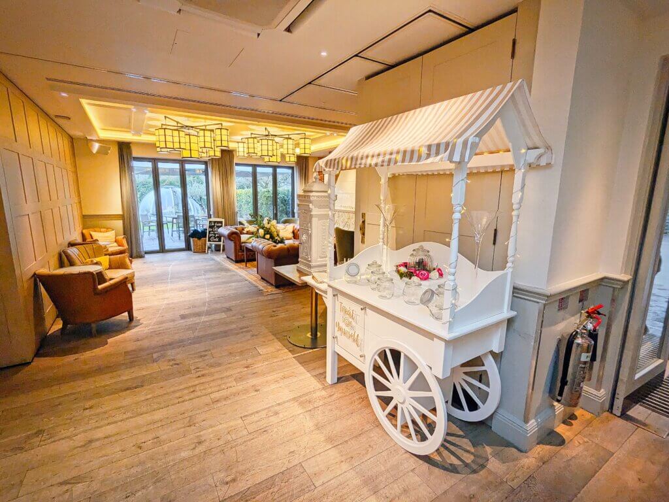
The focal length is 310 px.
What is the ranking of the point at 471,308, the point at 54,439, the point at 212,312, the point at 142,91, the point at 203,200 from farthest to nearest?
the point at 203,200 → the point at 212,312 → the point at 142,91 → the point at 54,439 → the point at 471,308

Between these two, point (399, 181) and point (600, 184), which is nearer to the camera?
point (600, 184)

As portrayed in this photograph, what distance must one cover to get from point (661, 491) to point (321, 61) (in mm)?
3700

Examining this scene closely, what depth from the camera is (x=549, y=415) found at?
212 cm

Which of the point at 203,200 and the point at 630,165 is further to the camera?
the point at 203,200

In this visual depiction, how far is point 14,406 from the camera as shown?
92.8 inches

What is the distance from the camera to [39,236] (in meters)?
3.61

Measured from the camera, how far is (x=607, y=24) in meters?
1.76

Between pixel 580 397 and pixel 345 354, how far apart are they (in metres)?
1.64

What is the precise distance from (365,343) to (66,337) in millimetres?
3463

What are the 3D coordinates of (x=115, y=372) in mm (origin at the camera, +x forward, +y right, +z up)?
(2834, -1991, -1104)

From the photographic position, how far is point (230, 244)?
291 inches

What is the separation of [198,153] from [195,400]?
424cm

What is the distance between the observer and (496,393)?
2.03 meters

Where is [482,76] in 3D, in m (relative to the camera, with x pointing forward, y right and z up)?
(2.08, 0.99, 1.17)

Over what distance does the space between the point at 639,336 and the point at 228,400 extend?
3162mm

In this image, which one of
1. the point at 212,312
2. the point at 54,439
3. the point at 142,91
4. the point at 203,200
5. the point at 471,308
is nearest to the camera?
the point at 471,308

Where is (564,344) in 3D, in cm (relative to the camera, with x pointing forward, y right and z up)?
(211, 156, -63)

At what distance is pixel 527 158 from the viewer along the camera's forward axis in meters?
1.76

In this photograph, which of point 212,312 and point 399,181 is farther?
point 212,312

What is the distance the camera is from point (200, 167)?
8648mm

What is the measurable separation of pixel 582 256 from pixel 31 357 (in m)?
4.73

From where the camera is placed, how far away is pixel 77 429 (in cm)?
215
